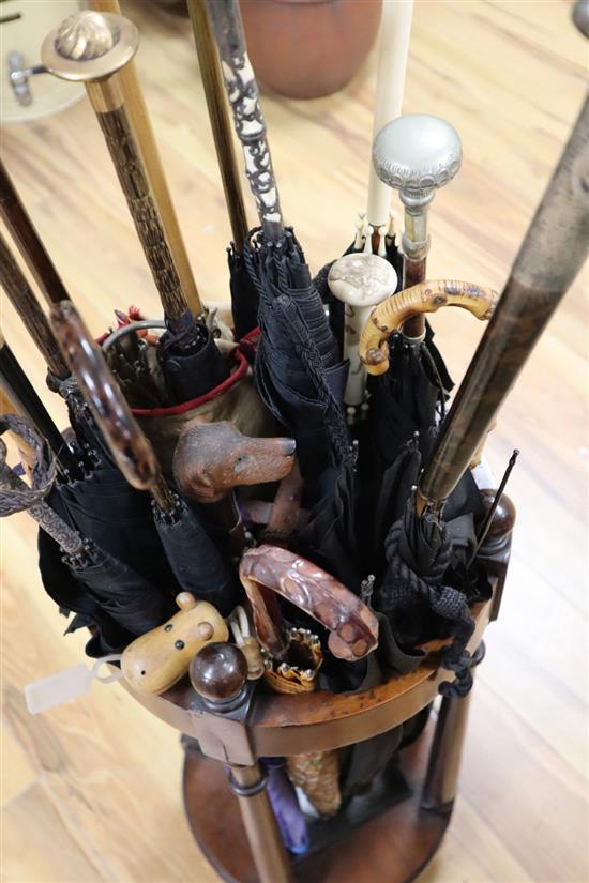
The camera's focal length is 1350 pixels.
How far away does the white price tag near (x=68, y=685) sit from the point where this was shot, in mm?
929mm.
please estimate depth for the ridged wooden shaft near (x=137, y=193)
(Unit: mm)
734mm.
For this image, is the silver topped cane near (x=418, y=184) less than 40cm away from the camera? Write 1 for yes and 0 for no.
0
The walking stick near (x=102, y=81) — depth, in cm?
67.2cm.
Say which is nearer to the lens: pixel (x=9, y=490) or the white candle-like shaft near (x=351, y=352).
Pixel (x=9, y=490).
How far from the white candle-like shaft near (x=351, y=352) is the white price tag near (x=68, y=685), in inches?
11.9in.
